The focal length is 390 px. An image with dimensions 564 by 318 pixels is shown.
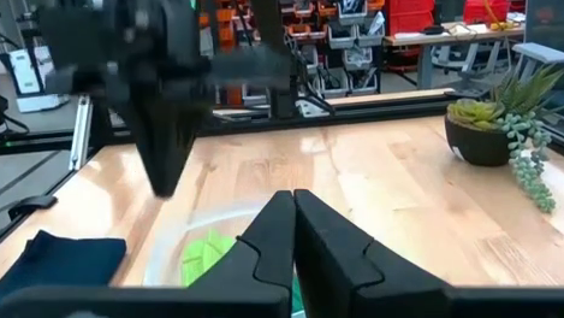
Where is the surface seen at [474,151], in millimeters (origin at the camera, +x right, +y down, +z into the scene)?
(247, -11, 519)

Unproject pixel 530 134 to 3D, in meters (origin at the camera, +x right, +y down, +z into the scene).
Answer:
(0.304, -0.031, 0.495)

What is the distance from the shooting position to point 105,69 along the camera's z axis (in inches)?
8.18

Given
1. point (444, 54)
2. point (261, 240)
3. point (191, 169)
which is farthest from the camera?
point (444, 54)

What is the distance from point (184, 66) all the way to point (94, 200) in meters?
0.363

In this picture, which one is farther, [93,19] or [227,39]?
[227,39]

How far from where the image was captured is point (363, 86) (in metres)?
2.378

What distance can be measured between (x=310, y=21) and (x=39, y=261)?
205.6 centimetres

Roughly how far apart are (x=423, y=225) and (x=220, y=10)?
7.315 feet

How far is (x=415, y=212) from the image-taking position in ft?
1.455

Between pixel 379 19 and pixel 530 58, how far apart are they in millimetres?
787

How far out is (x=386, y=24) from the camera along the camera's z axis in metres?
2.263

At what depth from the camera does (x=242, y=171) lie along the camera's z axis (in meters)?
0.578

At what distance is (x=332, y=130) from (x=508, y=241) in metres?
0.369

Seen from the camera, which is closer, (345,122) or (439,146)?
(439,146)

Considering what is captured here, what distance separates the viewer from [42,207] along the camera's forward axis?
1.691ft

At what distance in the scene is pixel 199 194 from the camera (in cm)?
52.5

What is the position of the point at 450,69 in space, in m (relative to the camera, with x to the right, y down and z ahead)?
(1.394, -0.750, 3.298)

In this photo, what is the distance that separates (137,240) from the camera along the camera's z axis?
43.1cm

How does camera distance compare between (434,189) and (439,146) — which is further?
(439,146)

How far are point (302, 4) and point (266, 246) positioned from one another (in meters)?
2.262

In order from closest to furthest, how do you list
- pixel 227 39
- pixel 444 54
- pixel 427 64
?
pixel 227 39
pixel 427 64
pixel 444 54

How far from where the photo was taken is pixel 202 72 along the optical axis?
24.7 centimetres
